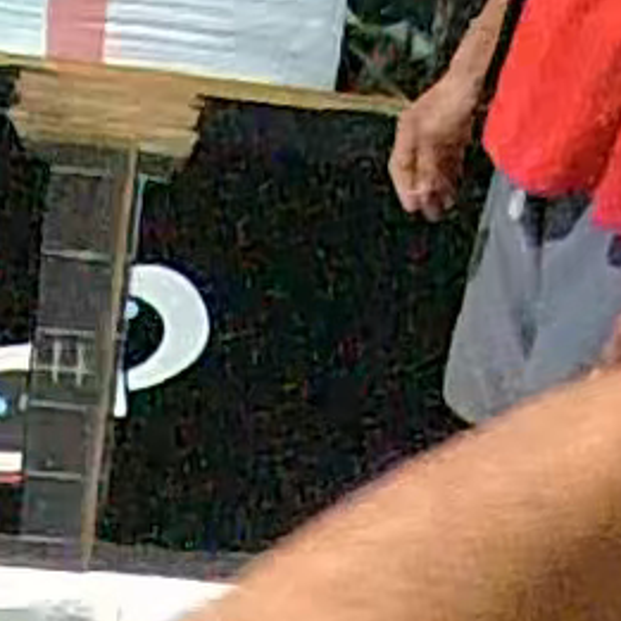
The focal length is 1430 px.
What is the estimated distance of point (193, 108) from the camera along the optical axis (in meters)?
1.603

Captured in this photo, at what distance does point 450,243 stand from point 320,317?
0.184m

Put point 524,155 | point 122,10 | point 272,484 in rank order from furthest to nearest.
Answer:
point 272,484 → point 122,10 → point 524,155

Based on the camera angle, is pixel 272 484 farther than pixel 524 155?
Yes

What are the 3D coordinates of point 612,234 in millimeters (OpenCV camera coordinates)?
(221, -56, 1091)

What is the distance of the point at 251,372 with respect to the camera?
176.7 cm

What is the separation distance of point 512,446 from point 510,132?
0.854 metres

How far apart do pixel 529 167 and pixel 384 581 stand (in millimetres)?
826

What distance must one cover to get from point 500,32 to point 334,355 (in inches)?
24.11

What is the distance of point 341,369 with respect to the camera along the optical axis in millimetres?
1808

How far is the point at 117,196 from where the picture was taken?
155.7 cm

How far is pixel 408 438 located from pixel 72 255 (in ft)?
1.767

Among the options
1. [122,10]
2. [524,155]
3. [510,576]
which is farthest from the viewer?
[122,10]

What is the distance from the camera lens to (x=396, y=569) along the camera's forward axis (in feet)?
1.214

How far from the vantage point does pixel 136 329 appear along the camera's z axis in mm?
1676

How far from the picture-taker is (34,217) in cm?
152.9

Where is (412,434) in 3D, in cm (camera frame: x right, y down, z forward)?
(13.2, 16.2, 188.7)

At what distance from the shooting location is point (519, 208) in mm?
1166

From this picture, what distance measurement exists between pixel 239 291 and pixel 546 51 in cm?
61.2

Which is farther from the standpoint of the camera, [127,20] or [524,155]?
[127,20]

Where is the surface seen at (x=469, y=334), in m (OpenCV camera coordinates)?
(0.136, 0.021, 1.255)

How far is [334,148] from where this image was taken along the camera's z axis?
1672mm
